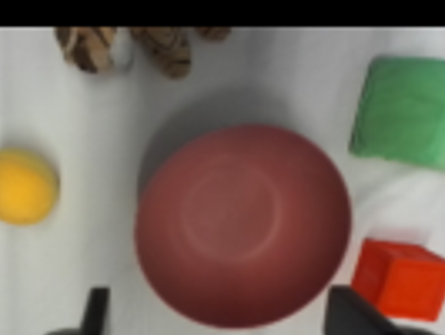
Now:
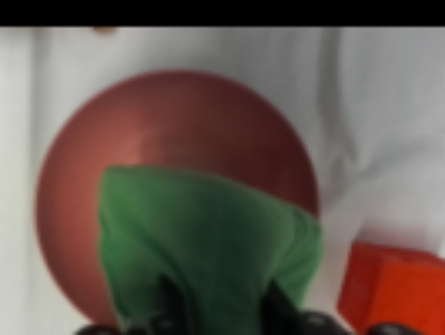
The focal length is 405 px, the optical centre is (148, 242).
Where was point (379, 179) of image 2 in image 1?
[386, 192]
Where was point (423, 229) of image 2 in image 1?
[415, 228]
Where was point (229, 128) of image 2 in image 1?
[278, 158]
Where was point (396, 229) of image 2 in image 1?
[396, 229]
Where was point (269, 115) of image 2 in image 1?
[316, 156]
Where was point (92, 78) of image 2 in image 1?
[164, 114]
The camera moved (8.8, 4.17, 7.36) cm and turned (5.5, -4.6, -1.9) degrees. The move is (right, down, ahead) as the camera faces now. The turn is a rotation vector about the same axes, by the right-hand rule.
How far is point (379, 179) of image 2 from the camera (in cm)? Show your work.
Same point in image 1: (386, 192)
Lens distortion: small
Without the rotation = (386, 192) rotated by (-5.5, 4.6, 1.9) degrees = (431, 238)
Shift in y = 238 - 179 = 59 px
Pixels from centre = 238 - 242 = -4 px
Depth = (focal length * move down - pixels from centre * move ahead) / shift = (405 * 4.17 - (-4) * 7.36) / 59 = (1688.85 - (-29.44)) / 59 = 1718.29 / 59 = 29.1 cm
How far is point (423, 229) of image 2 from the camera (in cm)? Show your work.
Same point in image 1: (415, 228)
Lens distortion: small
Without the rotation = (415, 228) rotated by (-5.5, 4.6, 1.9) degrees = (465, 277)
Shift in y = 277 - 229 = 48 px
Pixels from centre = 277 - 242 = 35 px
Depth = (focal length * move down - pixels from centre * move ahead) / shift = (405 * 4.17 - 35 * 7.36) / 48 = (1688.85 - 257.6) / 48 = 1431.25 / 48 = 29.8 cm
